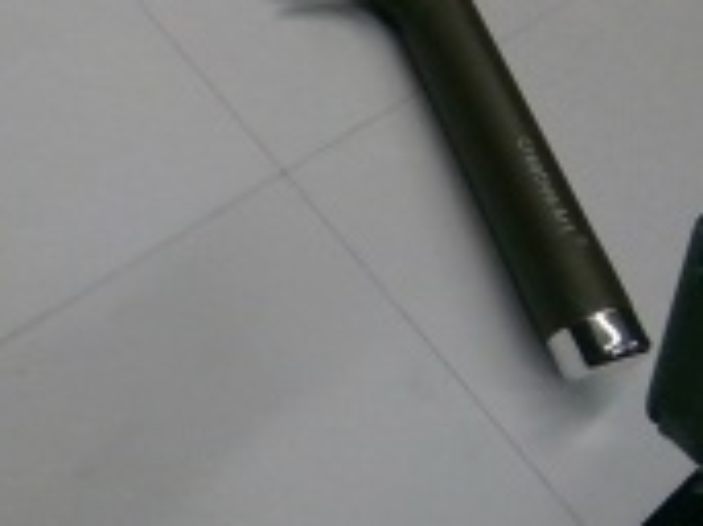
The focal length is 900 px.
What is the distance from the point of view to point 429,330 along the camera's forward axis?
0.205 m

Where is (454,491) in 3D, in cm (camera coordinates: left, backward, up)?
(-2.0, -18.9, -4.7)

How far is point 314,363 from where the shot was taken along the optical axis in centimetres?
19.1

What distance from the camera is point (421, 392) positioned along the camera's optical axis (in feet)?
0.645

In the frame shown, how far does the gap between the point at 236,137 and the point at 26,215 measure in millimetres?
54

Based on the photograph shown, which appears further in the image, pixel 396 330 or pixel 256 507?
pixel 396 330

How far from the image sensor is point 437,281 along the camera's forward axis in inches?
8.34

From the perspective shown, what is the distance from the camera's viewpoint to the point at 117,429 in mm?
168

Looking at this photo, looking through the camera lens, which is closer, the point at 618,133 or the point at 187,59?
the point at 187,59

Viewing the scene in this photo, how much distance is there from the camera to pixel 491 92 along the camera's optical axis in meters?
0.224

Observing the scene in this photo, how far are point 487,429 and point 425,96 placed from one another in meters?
0.087

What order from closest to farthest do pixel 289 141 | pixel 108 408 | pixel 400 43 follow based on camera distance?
pixel 108 408 → pixel 289 141 → pixel 400 43

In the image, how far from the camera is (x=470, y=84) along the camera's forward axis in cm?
22.5

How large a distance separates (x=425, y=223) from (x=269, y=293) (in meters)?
0.044

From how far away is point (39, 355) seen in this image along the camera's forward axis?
6.65 inches

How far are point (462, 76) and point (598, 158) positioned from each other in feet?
0.148

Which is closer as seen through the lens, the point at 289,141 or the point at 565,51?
the point at 289,141

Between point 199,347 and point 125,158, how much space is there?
4.8 centimetres

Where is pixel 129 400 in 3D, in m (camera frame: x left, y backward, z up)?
(0.044, -0.172, -0.027)

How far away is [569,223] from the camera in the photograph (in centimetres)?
20.8

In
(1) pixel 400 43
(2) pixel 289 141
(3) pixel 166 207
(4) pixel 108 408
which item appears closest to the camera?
(4) pixel 108 408

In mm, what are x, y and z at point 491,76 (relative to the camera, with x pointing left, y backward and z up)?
(-31, -226, 44)

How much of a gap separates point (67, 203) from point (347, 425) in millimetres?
76
